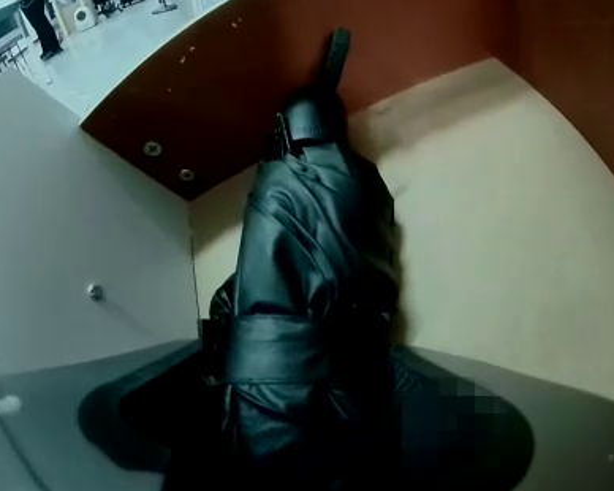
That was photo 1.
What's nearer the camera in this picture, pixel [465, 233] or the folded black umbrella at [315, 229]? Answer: the folded black umbrella at [315, 229]
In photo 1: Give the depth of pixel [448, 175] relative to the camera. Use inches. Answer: 4.5 inches
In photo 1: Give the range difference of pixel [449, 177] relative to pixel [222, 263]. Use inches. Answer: -1.3 inches
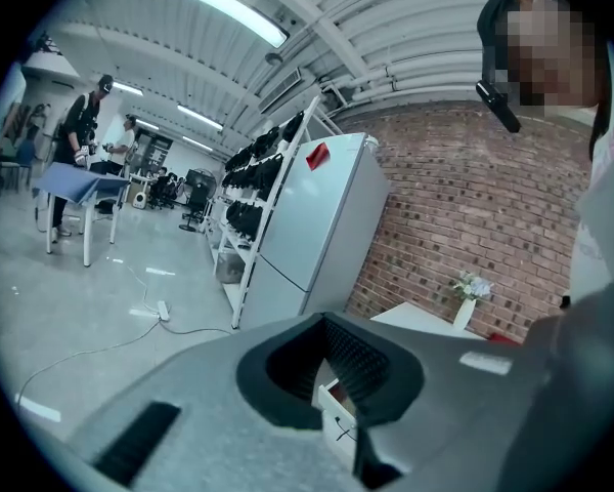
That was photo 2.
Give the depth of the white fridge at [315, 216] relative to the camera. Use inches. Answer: 30.8 inches
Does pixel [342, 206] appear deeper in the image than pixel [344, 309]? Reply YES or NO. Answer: NO
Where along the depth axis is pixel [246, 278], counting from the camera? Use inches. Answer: 44.9 inches
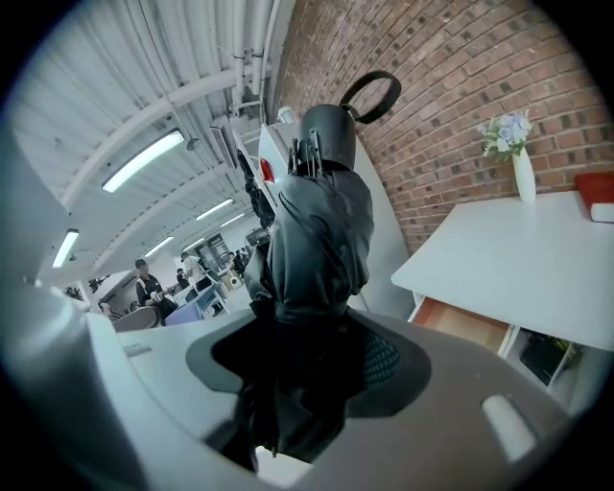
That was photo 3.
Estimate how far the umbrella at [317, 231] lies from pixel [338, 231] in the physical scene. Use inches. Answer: 0.5 inches
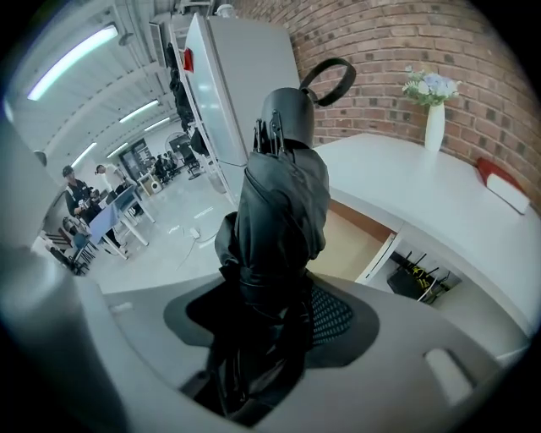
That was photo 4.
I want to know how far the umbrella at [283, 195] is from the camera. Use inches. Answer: 3.2 inches
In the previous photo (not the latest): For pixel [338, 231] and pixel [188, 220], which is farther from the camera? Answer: pixel [188, 220]
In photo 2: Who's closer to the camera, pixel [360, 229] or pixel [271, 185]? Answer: pixel [360, 229]
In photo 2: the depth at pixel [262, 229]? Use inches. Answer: 43.2 inches
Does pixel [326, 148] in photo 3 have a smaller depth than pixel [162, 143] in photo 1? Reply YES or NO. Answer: YES
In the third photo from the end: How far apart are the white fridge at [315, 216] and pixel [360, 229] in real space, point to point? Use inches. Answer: 13.0 inches
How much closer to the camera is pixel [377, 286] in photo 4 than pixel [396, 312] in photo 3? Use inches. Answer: 22.9 inches
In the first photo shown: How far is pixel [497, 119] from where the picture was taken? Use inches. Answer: 4.3 inches
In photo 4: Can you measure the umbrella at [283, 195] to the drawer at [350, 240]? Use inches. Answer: 15.7 inches
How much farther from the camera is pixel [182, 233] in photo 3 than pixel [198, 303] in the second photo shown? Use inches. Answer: 93.5 inches
